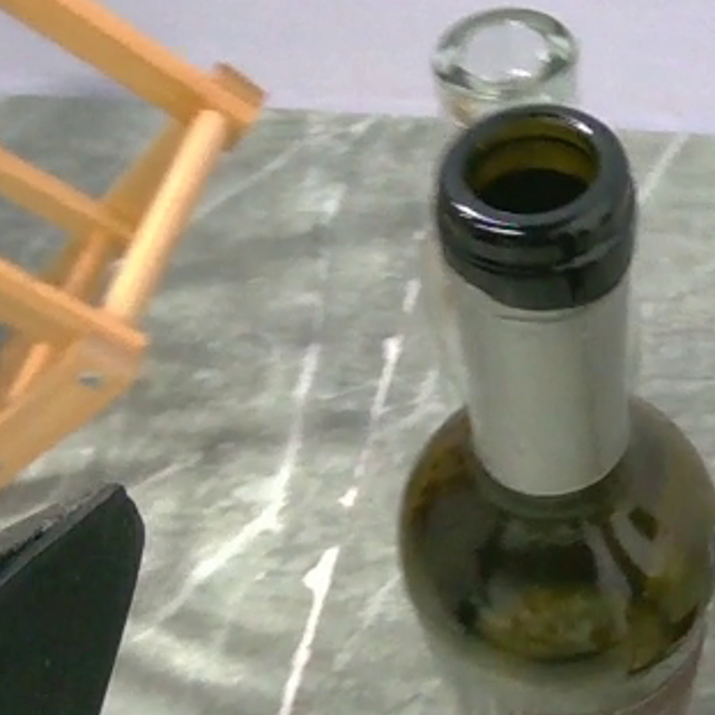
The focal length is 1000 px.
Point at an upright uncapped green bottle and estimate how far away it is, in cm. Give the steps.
Position in the image: (562, 559)
Edge pixels: (420, 457), (707, 473)
Apparent size = sqrt((707 - 420)^2 + (473 - 457)^2) = 287 px
Real size ≈ 6.3 cm
Distance = focal length * real size / apparent size = 1000 * 6.3 / 287 = 22.0 cm
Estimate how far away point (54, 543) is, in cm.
12.1
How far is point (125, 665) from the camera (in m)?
0.412
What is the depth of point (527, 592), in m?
0.205
